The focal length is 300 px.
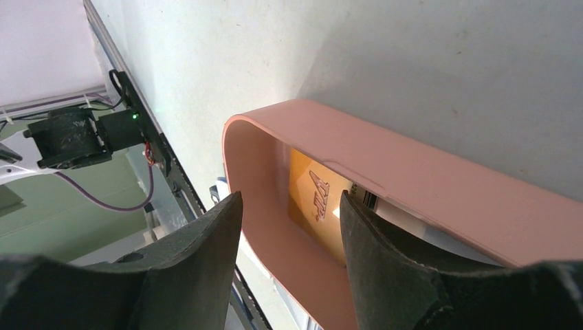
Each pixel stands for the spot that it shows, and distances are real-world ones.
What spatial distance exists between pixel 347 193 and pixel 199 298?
83 mm

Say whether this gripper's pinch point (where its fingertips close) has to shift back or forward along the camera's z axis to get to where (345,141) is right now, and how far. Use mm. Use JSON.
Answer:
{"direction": "back", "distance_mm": 35}

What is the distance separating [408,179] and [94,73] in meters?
0.873

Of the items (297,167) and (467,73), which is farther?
(297,167)

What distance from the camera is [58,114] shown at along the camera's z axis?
430mm

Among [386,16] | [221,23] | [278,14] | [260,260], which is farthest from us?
[221,23]

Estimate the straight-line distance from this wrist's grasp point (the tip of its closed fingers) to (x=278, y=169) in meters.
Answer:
0.046

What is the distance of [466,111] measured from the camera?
0.329 ft

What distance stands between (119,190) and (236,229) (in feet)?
6.000

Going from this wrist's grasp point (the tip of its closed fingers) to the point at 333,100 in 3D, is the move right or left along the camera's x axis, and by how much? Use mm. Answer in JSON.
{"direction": "right", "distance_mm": 21}

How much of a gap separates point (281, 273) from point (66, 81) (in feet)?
2.661

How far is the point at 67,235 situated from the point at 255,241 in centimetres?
200.1

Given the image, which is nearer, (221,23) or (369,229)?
(369,229)

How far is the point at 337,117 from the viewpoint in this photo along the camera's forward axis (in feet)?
0.444

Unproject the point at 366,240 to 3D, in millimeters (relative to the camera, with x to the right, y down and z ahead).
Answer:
(24, 25, 99)

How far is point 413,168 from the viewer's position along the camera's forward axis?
100 millimetres

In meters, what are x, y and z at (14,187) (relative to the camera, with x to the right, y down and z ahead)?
(-1.198, 0.095, 1.255)

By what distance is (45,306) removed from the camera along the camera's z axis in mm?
35

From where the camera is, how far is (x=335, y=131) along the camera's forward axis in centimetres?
12.2

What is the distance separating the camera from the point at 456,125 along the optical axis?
0.105 meters

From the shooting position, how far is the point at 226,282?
0.112 meters

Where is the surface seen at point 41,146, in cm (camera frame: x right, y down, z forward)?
(-36.0, -2.7, 41.8)

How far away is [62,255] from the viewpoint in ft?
5.889

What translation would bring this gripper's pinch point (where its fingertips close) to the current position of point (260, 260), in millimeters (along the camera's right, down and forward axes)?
(-19, 41, 32)

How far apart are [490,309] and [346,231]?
0.092 m

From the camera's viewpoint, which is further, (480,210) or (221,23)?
(221,23)

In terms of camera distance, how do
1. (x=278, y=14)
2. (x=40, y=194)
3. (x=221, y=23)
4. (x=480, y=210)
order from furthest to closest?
(x=40, y=194) → (x=221, y=23) → (x=278, y=14) → (x=480, y=210)
